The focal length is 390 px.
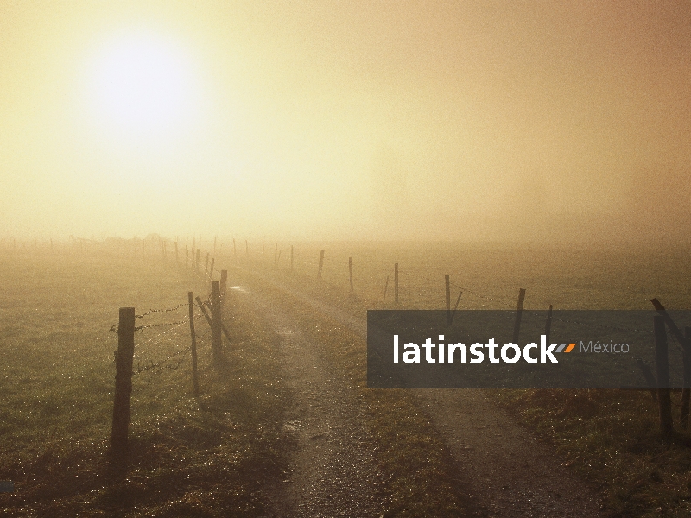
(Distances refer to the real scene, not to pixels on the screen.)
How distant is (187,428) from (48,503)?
336 centimetres

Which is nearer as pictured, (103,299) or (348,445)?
(348,445)

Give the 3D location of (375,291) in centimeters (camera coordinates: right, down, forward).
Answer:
(228, 257, 3092)

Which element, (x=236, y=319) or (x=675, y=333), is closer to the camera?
(x=675, y=333)

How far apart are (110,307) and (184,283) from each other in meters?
9.72

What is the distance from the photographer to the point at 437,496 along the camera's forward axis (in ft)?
25.7

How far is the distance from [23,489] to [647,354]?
20.6 metres

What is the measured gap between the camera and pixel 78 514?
710cm

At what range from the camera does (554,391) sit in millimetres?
12558

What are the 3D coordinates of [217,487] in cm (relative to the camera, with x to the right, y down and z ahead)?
(-269, 479, 813)

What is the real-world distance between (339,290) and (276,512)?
2350cm

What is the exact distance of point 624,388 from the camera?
12.6 m

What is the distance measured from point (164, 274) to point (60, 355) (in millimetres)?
26646

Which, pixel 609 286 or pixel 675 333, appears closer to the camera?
pixel 675 333

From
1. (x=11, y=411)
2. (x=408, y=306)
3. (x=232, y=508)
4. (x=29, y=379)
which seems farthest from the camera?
(x=408, y=306)

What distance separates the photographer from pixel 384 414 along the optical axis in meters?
11.6

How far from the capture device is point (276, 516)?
7.51 metres

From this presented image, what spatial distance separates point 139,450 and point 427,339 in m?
12.6

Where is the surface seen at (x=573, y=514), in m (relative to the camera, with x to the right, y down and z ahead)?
(4.29, 4.84, 7.64)

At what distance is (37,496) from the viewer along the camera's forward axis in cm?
756

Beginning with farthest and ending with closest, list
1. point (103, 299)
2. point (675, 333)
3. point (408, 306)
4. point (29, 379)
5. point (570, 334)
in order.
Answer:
point (103, 299)
point (408, 306)
point (570, 334)
point (29, 379)
point (675, 333)

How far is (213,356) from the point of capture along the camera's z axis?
1536cm

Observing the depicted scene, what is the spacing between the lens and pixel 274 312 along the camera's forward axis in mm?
25285
